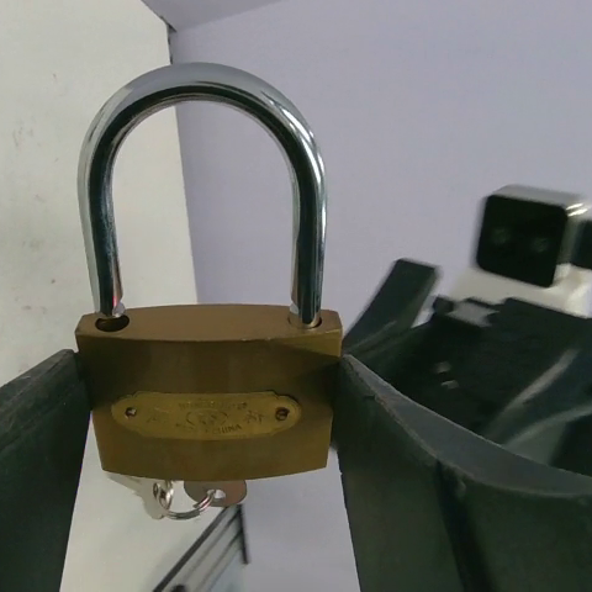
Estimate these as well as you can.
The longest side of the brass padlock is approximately ten centimetres.
